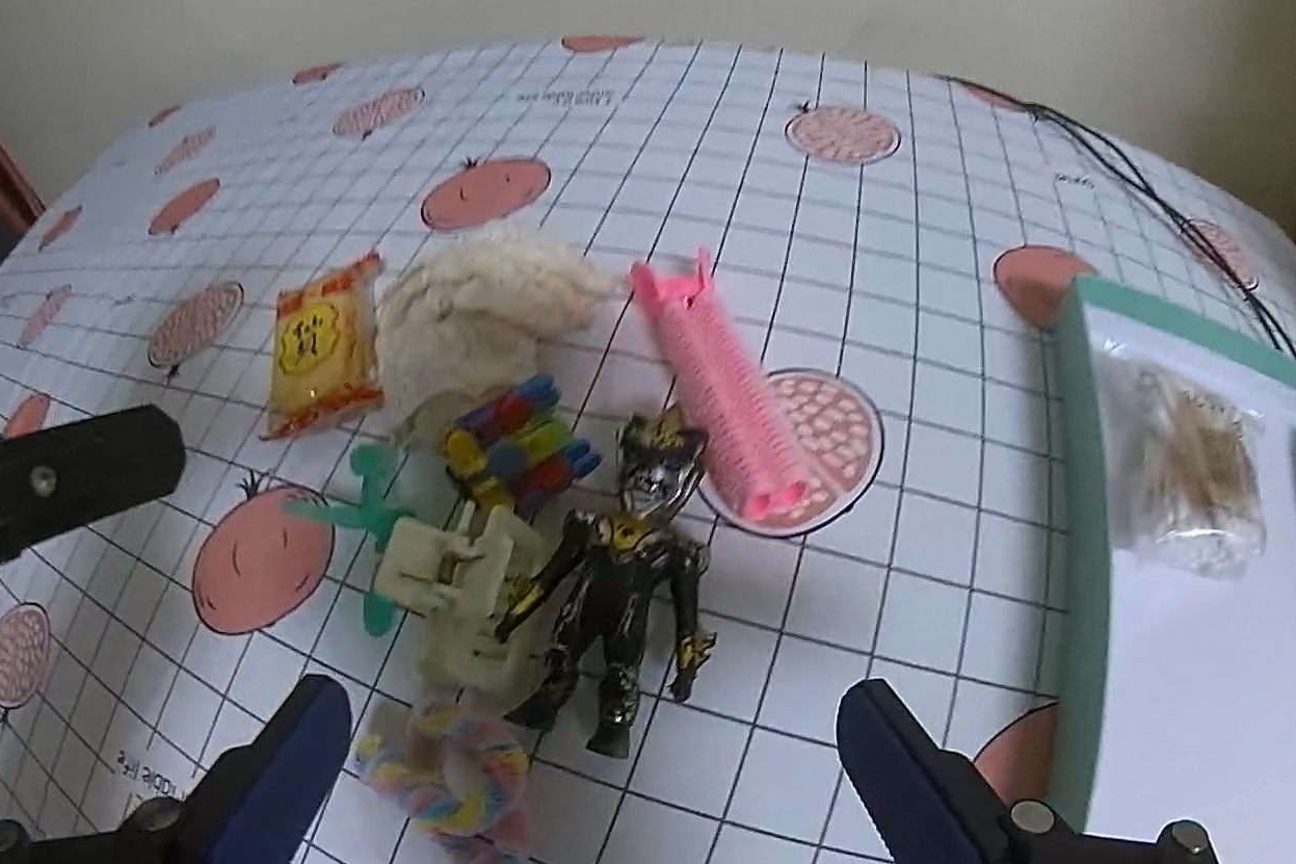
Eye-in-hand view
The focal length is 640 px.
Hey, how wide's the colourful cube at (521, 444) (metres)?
0.04
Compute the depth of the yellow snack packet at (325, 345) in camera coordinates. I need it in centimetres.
23
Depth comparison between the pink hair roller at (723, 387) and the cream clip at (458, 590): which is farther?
pink hair roller
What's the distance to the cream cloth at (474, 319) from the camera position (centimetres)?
20
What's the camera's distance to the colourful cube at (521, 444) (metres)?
0.18
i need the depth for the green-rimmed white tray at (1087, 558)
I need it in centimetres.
15
